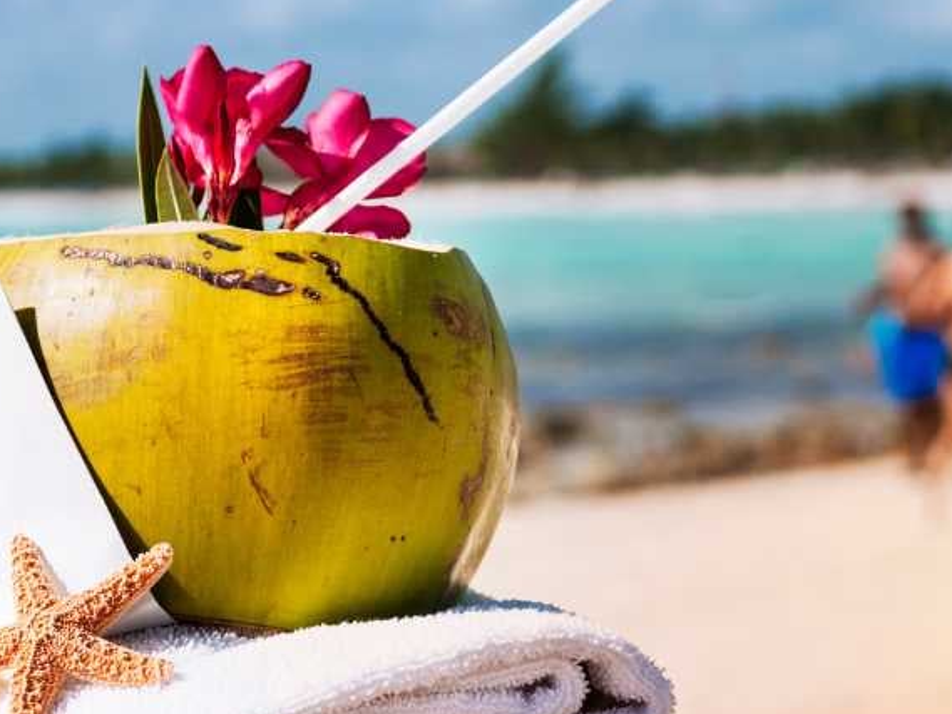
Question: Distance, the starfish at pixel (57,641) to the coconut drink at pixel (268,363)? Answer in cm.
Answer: ~9.1 cm

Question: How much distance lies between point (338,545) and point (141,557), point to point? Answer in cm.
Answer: ~5.4 cm

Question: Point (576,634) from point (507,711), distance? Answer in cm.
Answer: ~2.8 cm

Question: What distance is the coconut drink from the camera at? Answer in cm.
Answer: ~67.0 cm

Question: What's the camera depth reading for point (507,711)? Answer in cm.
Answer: ~68.0 cm

